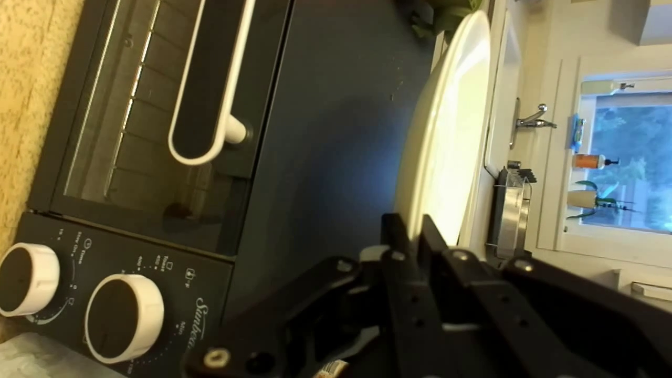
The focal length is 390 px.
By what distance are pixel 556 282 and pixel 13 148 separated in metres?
0.340

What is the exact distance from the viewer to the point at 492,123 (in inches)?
56.41

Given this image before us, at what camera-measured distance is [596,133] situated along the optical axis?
1.849 metres

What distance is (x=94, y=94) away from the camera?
0.851 ft

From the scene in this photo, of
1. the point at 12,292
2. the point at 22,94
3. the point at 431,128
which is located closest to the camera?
the point at 431,128

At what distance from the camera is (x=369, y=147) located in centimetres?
28.6

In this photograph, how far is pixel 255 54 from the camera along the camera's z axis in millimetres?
204

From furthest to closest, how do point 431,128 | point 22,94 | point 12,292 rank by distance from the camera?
point 22,94 > point 12,292 > point 431,128

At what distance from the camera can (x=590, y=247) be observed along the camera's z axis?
1769mm

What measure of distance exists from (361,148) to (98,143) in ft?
0.577

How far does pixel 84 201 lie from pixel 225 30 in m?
0.155

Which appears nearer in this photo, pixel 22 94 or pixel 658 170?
pixel 22 94

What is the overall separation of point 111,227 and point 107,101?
8.8 cm

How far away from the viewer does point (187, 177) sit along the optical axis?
22.1cm

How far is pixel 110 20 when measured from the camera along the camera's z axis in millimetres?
268

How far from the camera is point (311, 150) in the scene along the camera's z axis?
0.228 metres

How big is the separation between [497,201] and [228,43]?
1.613 meters

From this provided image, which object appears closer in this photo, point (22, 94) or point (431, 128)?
point (431, 128)

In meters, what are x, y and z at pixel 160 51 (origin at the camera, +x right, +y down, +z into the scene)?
(-0.123, -0.097, 0.267)

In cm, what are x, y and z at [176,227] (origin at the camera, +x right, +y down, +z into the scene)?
(-8.9, 2.0, 21.1)

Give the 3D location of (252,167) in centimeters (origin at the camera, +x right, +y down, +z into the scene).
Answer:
(-4.4, -1.2, 19.5)

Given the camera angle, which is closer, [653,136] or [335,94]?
[335,94]

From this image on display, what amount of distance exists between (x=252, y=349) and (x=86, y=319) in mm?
155
